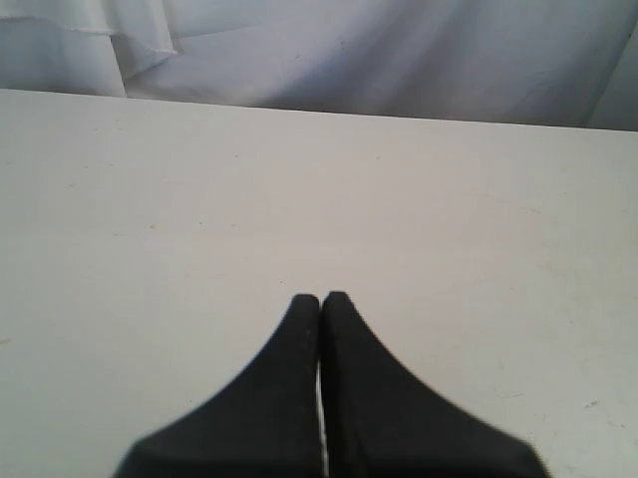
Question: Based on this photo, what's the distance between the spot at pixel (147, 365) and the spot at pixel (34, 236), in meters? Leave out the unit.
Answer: 0.186

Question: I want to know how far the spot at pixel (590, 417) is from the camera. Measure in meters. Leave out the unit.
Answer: 0.307

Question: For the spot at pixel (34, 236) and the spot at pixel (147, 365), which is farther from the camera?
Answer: spot at pixel (34, 236)

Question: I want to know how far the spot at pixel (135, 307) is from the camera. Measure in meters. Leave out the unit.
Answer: 0.363

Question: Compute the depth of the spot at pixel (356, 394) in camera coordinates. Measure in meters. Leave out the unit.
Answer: 0.072

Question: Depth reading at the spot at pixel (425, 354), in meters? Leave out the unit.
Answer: 0.341

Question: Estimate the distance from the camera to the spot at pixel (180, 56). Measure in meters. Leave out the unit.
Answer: 0.833

